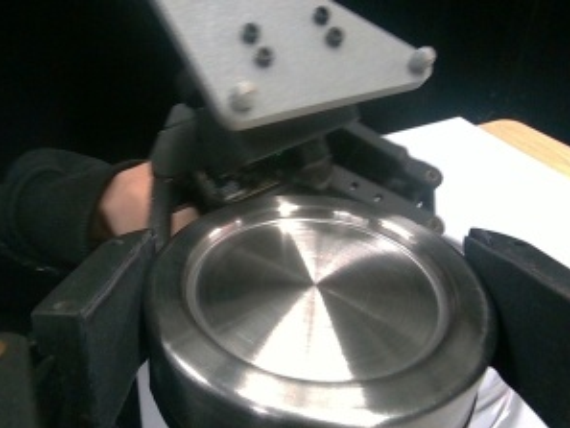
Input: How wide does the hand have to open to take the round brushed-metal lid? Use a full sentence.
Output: For the round brushed-metal lid, the width is 6.2 cm.
